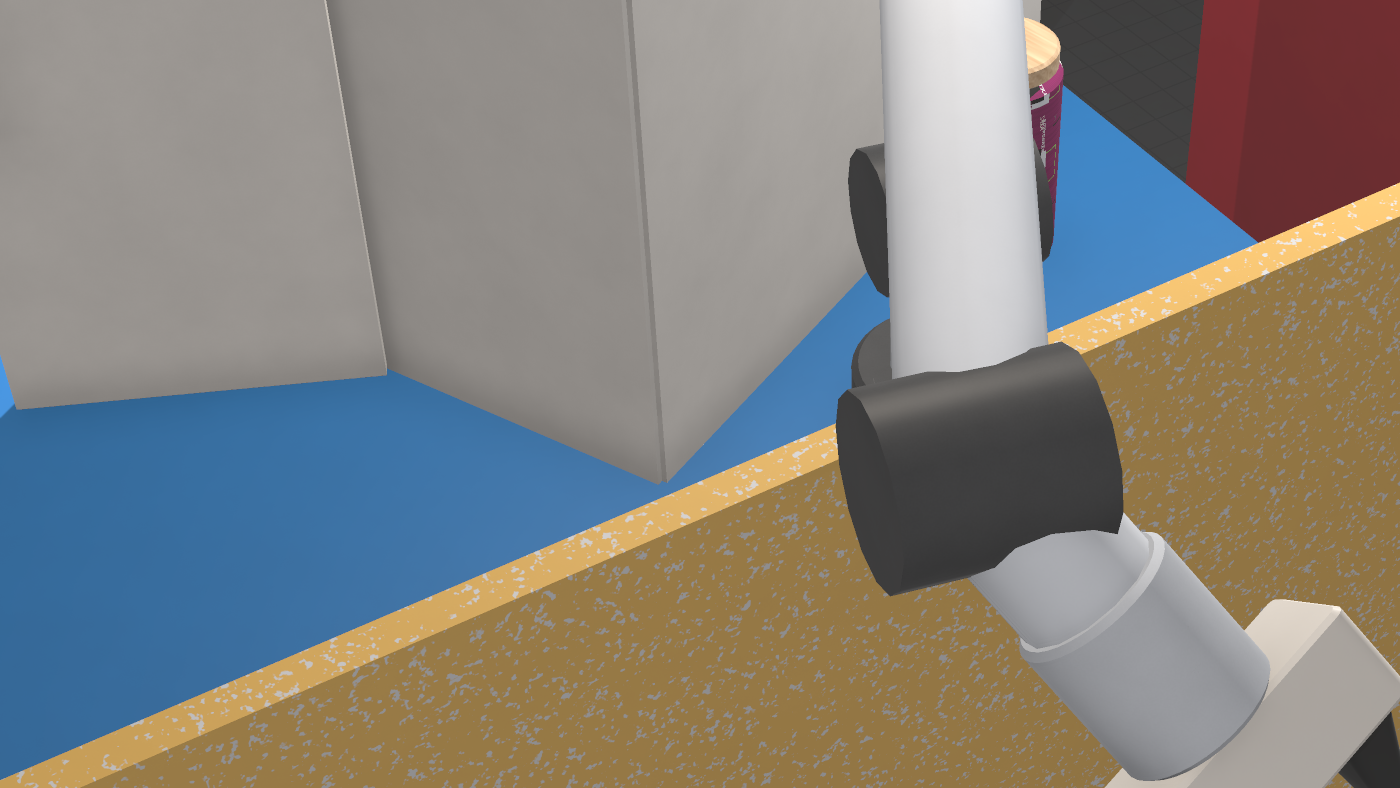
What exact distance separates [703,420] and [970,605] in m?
0.328

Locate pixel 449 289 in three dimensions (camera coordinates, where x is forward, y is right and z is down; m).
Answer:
(1.480, -0.146, -0.061)

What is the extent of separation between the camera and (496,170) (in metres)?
1.391

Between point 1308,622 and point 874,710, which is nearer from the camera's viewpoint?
point 1308,622

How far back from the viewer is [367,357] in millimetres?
1545

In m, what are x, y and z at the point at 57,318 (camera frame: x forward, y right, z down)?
(1.504, -0.380, -0.045)

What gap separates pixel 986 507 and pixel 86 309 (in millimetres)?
713

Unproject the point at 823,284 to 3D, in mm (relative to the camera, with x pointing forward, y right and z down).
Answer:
(1566, 76, -68)

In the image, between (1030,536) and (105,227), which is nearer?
(1030,536)

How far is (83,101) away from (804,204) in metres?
0.418

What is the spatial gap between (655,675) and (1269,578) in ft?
1.253

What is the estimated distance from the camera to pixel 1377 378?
126.4 centimetres

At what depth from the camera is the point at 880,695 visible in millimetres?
1203

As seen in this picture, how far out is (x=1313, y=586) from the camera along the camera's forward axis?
134.8cm

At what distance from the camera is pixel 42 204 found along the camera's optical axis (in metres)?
1.449

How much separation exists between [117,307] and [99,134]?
0.409ft

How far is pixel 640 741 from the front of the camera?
3.703ft

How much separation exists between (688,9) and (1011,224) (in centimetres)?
31.9

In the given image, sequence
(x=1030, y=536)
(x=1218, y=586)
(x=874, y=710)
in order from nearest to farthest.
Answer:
(x=1030, y=536), (x=874, y=710), (x=1218, y=586)

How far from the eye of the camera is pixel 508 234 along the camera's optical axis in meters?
1.418

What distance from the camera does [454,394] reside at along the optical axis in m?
1.540

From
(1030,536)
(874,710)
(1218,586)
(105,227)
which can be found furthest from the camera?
(105,227)

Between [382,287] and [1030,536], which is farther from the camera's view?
[382,287]
